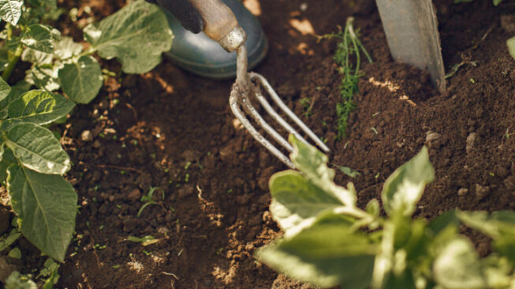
- In this picture, how far from the camera is the green leaf at x=43, y=209? I need it in m. Number only.
= 0.745
- In this picture, how far from the camera is the garden fork at x=244, y=80? I need it in m. Number only.
= 0.802
- In this picture, how far from the camera is the metal fork tine at x=287, y=112? I need it in m. Number only.
= 0.830
- In this picture, how far from the camera is the surface at x=274, y=14? I need it in m. Number only.
= 0.991
- In this picture, how far from the camera is the surface at x=229, y=172? I need it in m. Number only.
= 0.852
- In this picture, how far from the camera is the surface at x=300, y=101? I need it in m. Number only.
= 0.883
